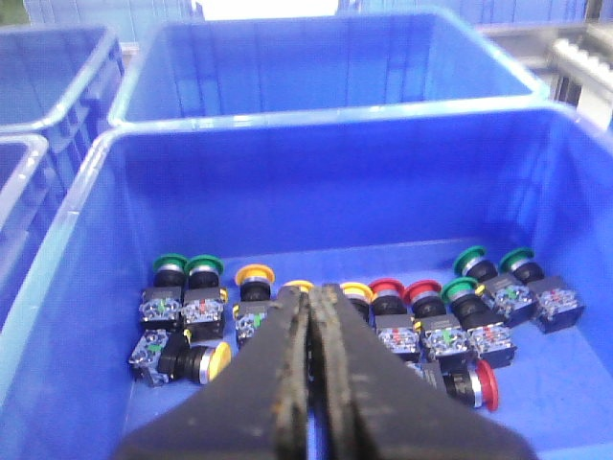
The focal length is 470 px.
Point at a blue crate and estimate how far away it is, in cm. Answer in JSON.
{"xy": [224, 67], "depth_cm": 66.4}
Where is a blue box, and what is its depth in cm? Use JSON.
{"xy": [362, 195], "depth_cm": 46.5}
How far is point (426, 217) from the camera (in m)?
0.491
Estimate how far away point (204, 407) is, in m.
0.064
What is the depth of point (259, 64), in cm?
66.7
